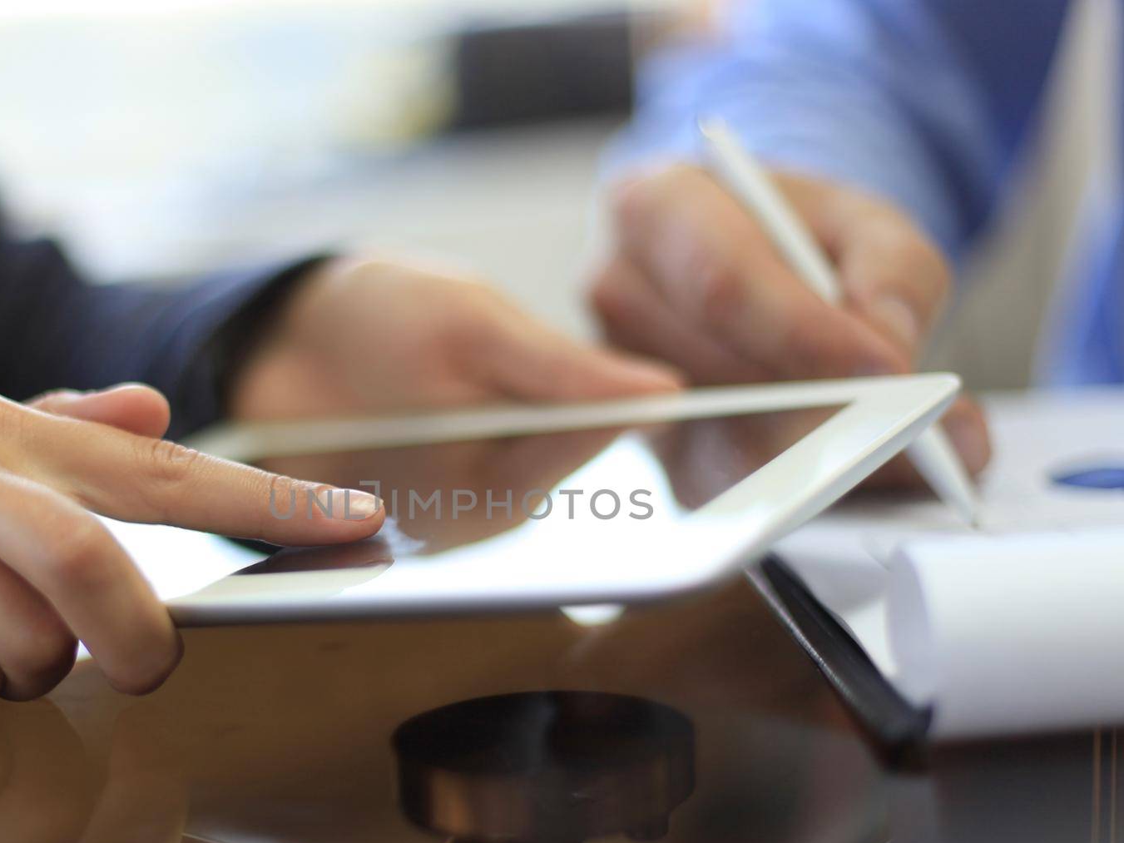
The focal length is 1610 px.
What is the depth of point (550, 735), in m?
0.33
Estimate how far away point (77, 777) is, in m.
0.33
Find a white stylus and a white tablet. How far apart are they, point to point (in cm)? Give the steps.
White stylus: at (828, 286), depth ~ 51.1 cm
White tablet: at (562, 497), depth ~ 35.7 cm
Offset in the image plane ~ 11.6 cm
Depth offset = 51.1 - 35.7 = 15.4 cm
Straight-line distance = sqrt(offset in the image plane**2 + depth offset**2) = sqrt(11.6**2 + 15.4**2) = 19.3 cm
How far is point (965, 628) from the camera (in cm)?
30.4
